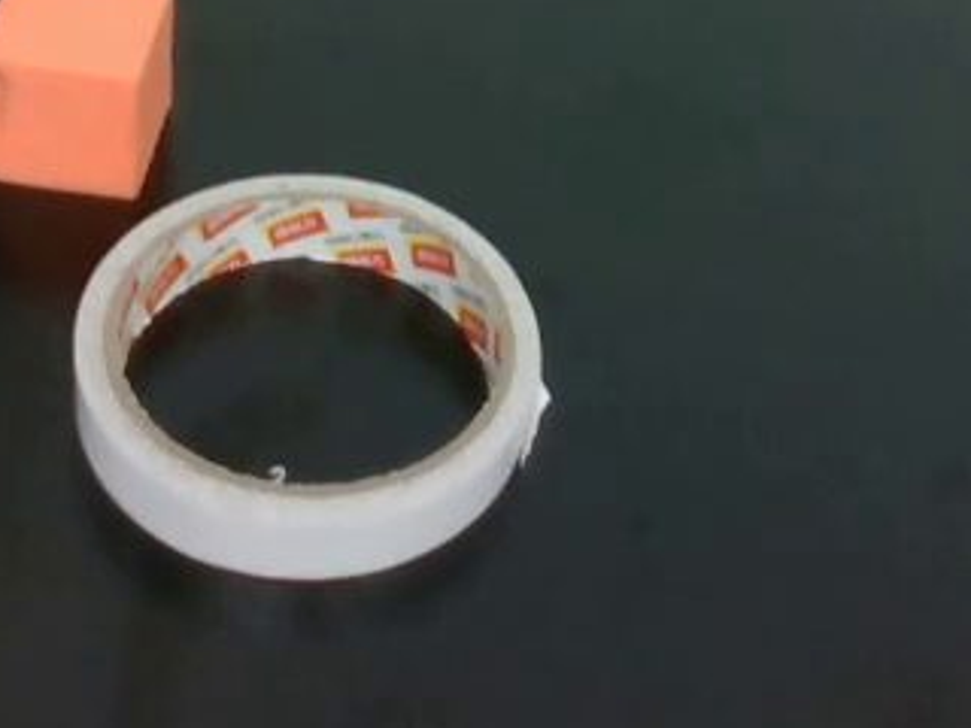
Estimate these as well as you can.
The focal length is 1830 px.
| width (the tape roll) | 0.09 metres. |
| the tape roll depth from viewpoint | 0.35 metres. |
